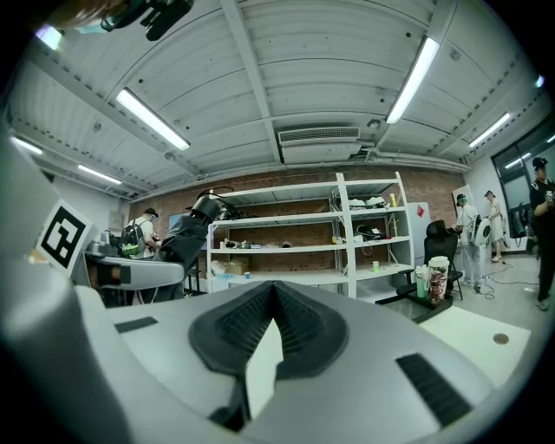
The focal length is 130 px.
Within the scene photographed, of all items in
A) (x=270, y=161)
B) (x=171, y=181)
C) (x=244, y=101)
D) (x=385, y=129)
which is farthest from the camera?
(x=171, y=181)

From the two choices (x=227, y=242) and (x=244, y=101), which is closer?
(x=244, y=101)

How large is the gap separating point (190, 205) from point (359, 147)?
3699mm

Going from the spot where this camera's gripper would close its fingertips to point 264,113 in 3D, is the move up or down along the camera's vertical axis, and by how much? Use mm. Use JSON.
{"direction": "up", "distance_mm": 1397}

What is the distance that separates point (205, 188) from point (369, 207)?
328.9 cm

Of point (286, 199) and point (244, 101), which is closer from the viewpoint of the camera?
point (244, 101)

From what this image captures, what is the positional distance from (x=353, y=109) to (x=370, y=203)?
142.2 centimetres

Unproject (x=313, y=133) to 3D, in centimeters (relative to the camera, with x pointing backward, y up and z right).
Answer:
(-172.2, 128.7, 55.8)

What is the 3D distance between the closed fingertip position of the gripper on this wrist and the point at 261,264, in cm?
232.5

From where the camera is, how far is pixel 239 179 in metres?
2.68

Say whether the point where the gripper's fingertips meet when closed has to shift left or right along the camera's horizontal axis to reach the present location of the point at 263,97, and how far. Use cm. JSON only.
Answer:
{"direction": "left", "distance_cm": 14.2}

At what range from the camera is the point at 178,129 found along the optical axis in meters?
1.58

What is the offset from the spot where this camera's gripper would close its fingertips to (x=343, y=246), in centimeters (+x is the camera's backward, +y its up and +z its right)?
(-140.2, -29.6, 84.9)

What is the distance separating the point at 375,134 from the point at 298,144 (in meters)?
1.50

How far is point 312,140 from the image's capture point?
1768mm

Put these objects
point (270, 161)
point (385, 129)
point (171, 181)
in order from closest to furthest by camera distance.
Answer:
1. point (385, 129)
2. point (270, 161)
3. point (171, 181)

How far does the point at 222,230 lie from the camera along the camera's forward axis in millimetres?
2486

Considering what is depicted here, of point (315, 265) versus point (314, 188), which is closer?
point (314, 188)

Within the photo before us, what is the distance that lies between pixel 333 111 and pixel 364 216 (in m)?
1.65

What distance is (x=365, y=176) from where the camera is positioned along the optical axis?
223.2 centimetres

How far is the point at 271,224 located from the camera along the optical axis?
222.3 centimetres

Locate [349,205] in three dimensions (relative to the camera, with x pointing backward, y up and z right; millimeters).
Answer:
(-1578, 179, 951)

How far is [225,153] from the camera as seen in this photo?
240.8 centimetres

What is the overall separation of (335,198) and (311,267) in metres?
1.27

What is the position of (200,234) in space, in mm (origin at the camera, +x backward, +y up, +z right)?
(-177, -23, -111)

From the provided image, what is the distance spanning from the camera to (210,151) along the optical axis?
2288 mm

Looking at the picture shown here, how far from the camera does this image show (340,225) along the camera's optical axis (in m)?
2.12
